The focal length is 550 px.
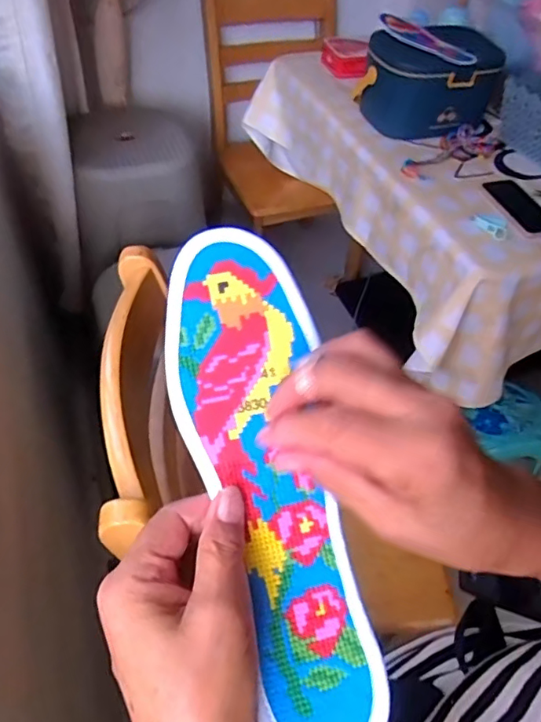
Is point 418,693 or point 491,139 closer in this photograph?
point 418,693

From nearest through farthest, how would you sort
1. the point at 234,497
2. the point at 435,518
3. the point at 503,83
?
the point at 435,518, the point at 234,497, the point at 503,83

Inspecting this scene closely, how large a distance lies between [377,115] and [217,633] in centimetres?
127.8

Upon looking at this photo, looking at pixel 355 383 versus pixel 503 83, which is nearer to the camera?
pixel 355 383

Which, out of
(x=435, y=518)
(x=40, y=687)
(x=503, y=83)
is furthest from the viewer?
(x=503, y=83)

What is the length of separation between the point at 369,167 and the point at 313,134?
22.8 cm

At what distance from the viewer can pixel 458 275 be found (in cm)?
95.8

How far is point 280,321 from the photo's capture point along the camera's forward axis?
276 millimetres

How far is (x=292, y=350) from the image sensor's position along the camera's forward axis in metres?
0.278

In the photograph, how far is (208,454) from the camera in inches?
10.61

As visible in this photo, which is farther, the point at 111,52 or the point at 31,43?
the point at 111,52

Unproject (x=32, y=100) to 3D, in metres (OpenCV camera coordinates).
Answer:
(-0.440, -0.484, 1.014)

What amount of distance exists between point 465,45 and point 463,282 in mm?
599

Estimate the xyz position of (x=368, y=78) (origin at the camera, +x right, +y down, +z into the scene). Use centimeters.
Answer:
(21.3, -61.3, 117.5)

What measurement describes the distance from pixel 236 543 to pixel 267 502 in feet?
0.099

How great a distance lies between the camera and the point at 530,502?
0.843 ft

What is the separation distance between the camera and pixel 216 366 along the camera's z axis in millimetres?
275

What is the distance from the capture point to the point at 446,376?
1.080m

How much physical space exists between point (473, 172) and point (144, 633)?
1173 millimetres

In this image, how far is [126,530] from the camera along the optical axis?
501mm

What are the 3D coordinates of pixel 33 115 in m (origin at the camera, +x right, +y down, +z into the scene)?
(-0.447, -0.463, 1.032)

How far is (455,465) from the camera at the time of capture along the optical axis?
0.213m

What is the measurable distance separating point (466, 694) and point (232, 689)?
0.499ft
